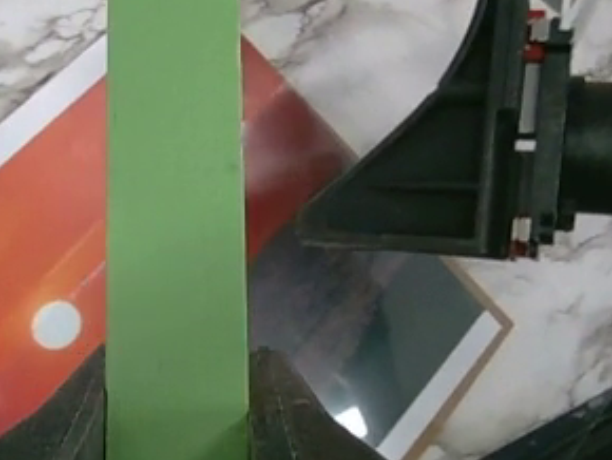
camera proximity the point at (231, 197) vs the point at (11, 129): The point at (231, 197)
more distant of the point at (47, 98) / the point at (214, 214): The point at (47, 98)
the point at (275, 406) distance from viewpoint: 10.9 centimetres
